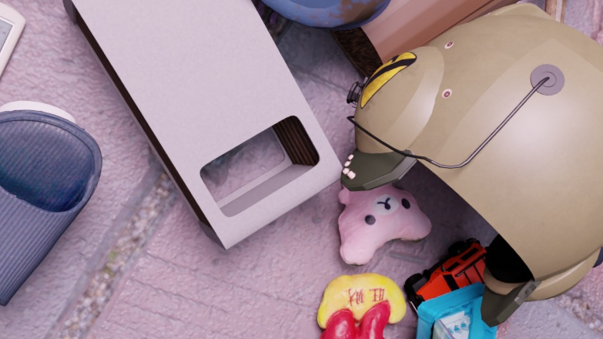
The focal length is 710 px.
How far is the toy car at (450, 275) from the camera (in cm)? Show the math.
Edge pixels: (404, 288), (486, 252)
Real size ≈ 9.3 cm
Size in pixels = √((486 - 404)² + (288 - 252)²) = 90 px
Depth = focal length × real size / size in pixels = 710 × 9.3 / 90 = 73.4 cm
